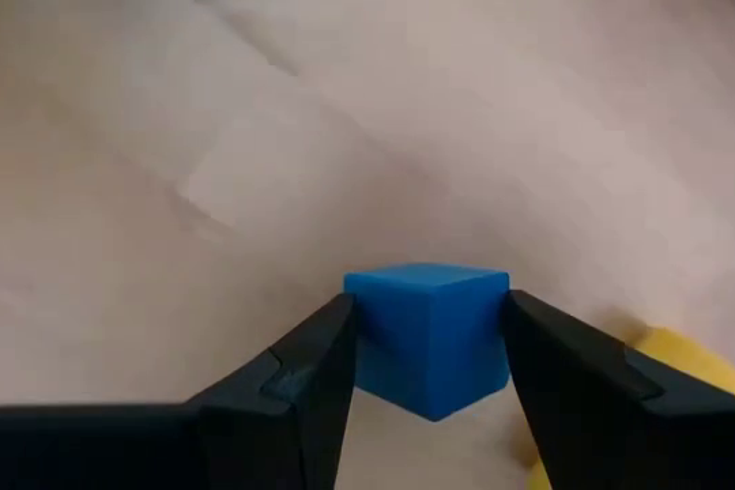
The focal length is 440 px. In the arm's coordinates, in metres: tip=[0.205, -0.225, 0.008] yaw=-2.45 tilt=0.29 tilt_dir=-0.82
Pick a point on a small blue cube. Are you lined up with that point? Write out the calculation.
Small blue cube: at (432, 349)
Spot straight below the gripper: (426, 320)
Gap right in the image ≈ -0.001 m
Gap up in the image ≈ -0.002 m
Image right, in the arm's axes = (cos(yaw), sin(yaw)) = (cos(-2.45), sin(-2.45)) = (-0.770, -0.638)
Image up, in the arm's axes = (-sin(yaw), cos(yaw)) = (0.638, -0.770)
Move = gap right × image right + gap up × image up = -0.001 × (-0.770, -0.638) + (-0.002) × (0.638, -0.770) = (-0.001, 0.002) m
Goal = tip + move = (0.205, -0.225) + (-0.001, 0.002) = (0.204, -0.223) m
Distance to move = √((-0.001)² + 0.002²) = 0.002 m
Lined up (within 0.02 m)? 0.002 < 0.02, so yes
